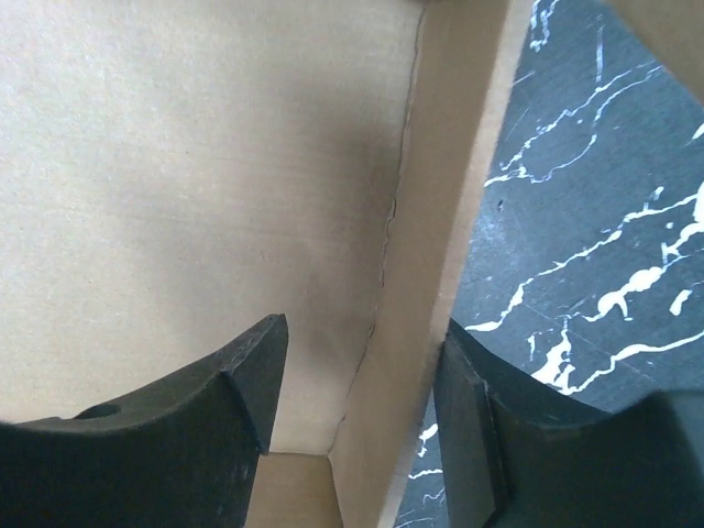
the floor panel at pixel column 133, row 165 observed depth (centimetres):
16.2
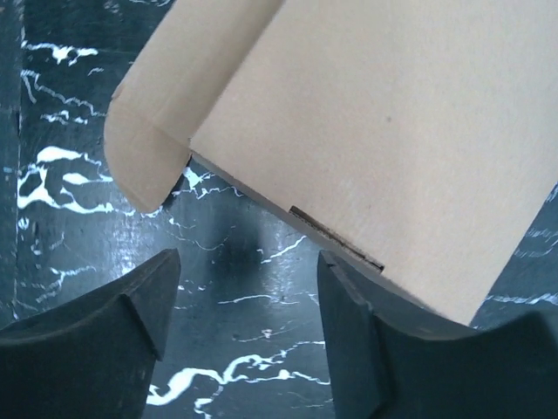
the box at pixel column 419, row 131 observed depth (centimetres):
20.2
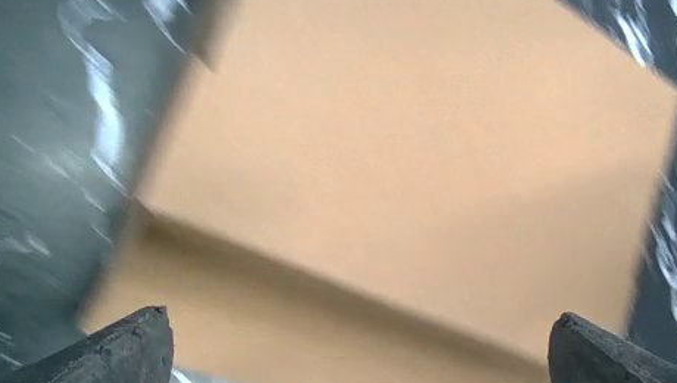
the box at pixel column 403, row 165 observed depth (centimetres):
29.0
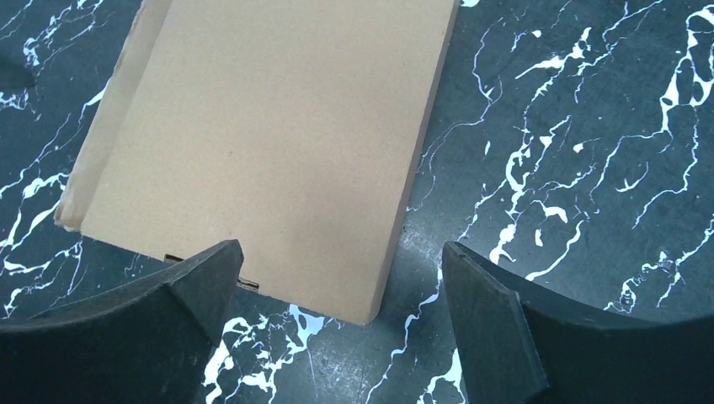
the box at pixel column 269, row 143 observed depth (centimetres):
20.9
